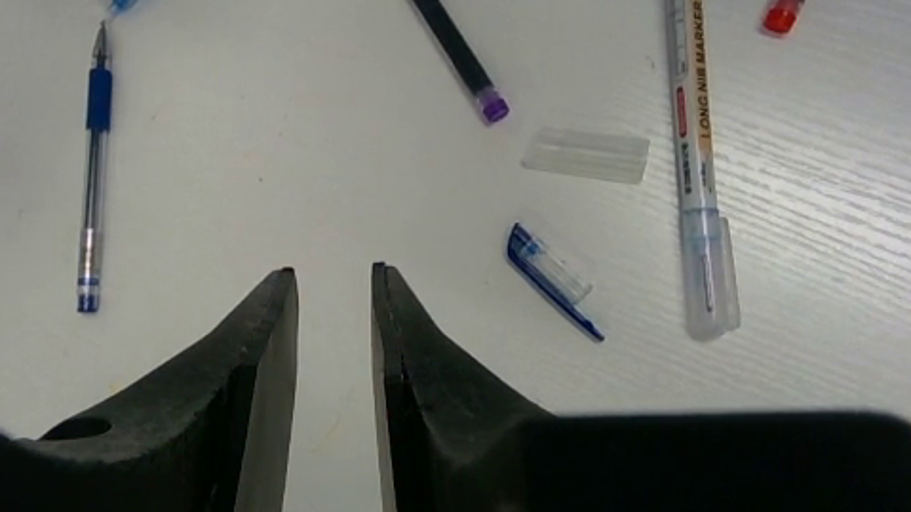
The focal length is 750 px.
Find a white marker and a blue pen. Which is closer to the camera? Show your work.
White marker: pixel (712, 307), depth ~ 25.0 cm
Blue pen: pixel (99, 73), depth ~ 34.9 cm
Compare the depths: 25.0 < 34.9
Closer: white marker
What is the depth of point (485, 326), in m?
0.278
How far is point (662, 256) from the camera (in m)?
0.264
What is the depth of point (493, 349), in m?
0.276
